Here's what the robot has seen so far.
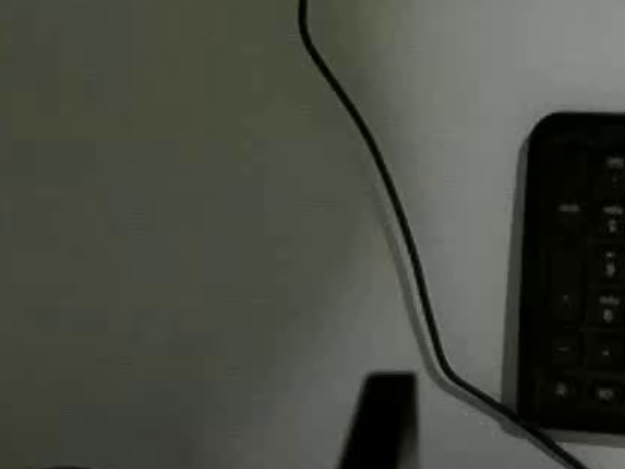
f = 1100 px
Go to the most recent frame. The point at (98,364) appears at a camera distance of 59.6 cm.
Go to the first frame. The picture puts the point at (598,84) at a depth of 46.9 cm.
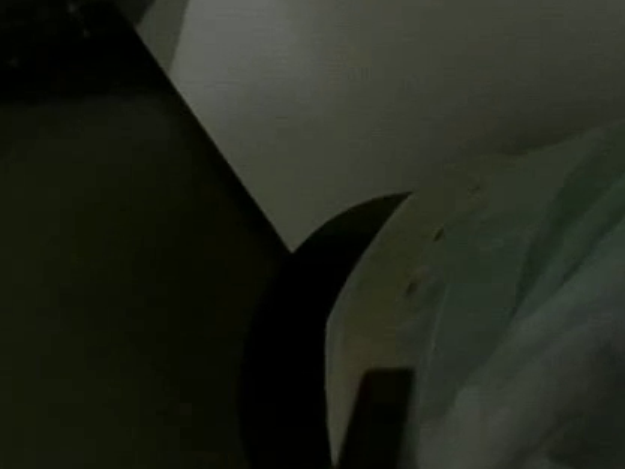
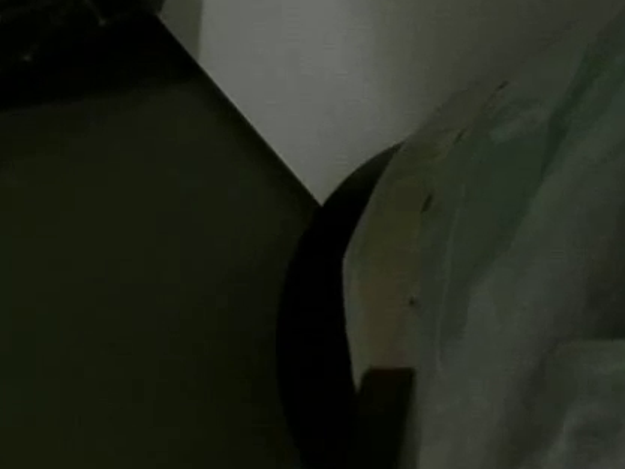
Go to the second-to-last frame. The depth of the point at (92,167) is 63.3 cm.
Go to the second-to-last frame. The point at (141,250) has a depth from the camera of 63.0 cm.
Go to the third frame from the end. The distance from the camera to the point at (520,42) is 48.1 cm.
